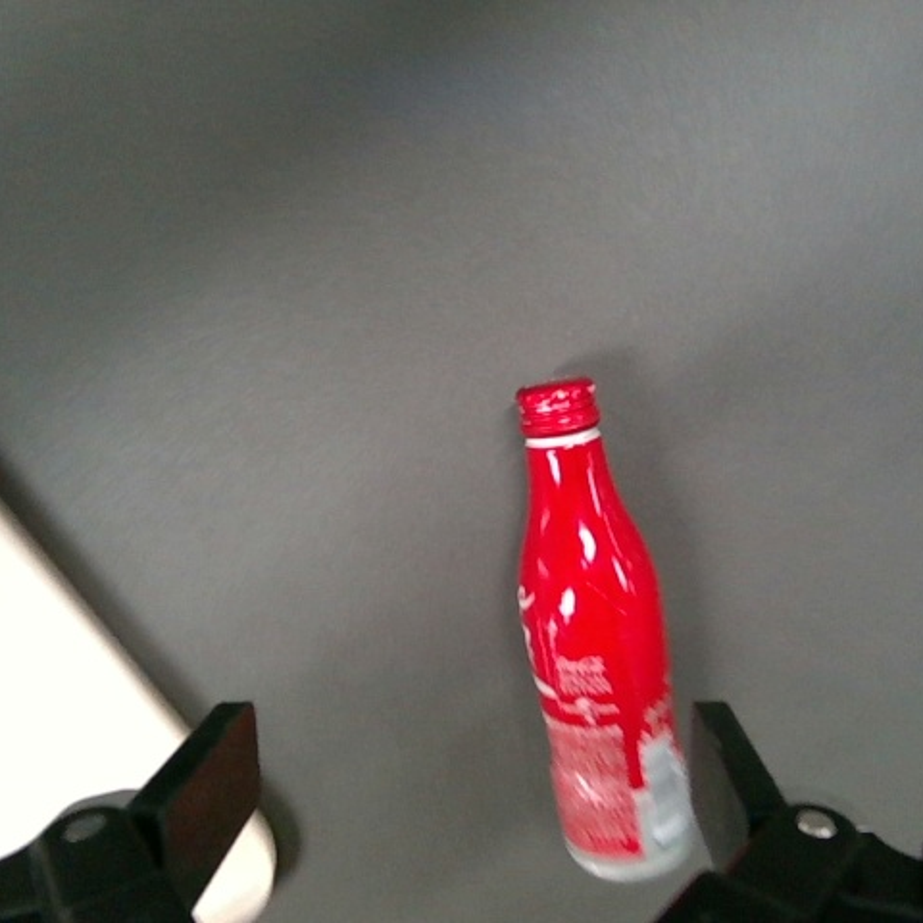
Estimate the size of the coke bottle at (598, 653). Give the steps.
Physical size ≈ 17.8 cm
Endpoints: (551, 384), (638, 880)
Apparent size = √((638 − 551)² + (880 − 384)²) = 504 px
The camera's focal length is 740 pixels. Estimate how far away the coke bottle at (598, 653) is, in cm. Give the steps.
Distance = focal length × physical size / apparent size = 740 × 17.8 / 504 = 26.1 cm
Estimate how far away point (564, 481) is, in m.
0.248
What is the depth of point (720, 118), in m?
0.258
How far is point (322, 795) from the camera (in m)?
0.317
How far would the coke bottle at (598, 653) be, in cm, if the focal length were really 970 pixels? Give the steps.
Distance = focal length × physical size / apparent size = 970 × 17.8 / 504 = 34.3 cm
